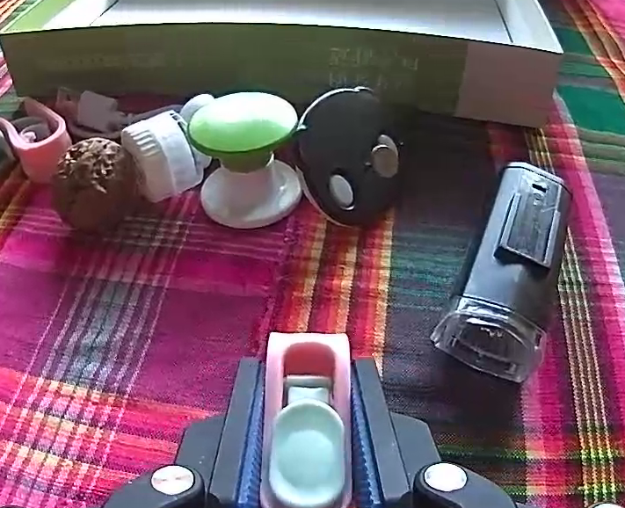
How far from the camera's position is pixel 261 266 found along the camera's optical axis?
0.158 m

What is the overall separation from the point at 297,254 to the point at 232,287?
0.022 metres

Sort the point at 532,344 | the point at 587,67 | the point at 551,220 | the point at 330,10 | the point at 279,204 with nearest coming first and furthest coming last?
the point at 532,344
the point at 551,220
the point at 279,204
the point at 587,67
the point at 330,10

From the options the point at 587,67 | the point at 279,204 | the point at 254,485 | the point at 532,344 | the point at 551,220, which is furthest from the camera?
the point at 587,67

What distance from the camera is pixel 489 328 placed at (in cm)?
12.0

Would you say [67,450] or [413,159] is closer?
[67,450]

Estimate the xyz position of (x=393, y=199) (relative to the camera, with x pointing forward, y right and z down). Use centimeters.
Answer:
(16.9, 2.6, -1.7)

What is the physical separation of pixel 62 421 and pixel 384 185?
0.369 feet

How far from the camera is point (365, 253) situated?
0.160 metres

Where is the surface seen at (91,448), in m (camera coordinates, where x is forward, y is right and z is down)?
(0.119, -0.054, 0.048)

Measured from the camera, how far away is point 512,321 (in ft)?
0.384

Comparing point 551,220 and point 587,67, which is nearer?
point 551,220

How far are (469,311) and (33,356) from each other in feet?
0.381

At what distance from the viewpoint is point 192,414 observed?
126 millimetres

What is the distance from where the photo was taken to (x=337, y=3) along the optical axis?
27.9 cm

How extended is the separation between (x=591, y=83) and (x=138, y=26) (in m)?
0.206

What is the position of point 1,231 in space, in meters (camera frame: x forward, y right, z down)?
(0.169, -0.110, -0.007)

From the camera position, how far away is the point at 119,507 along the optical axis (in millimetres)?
71

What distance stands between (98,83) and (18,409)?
0.148 meters

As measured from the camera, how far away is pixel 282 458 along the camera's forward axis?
0.334ft

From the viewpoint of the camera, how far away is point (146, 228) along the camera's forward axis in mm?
169

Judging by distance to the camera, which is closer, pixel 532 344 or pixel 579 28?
pixel 532 344

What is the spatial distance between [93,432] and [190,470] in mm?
54
